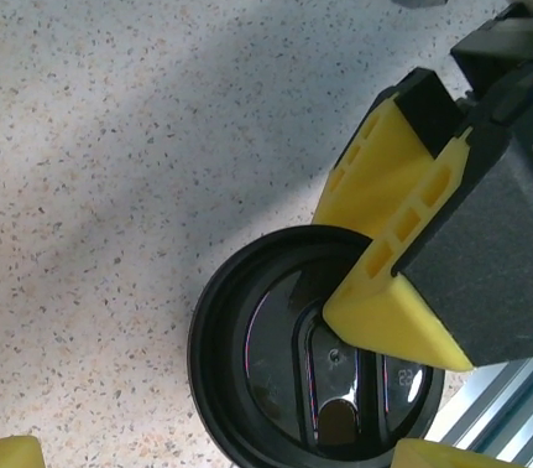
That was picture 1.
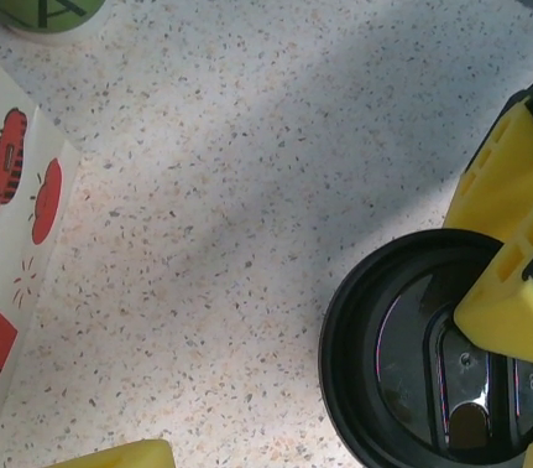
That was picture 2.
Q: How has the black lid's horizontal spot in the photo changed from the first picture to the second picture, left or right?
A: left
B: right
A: B
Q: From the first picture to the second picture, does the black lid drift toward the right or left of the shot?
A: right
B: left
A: A
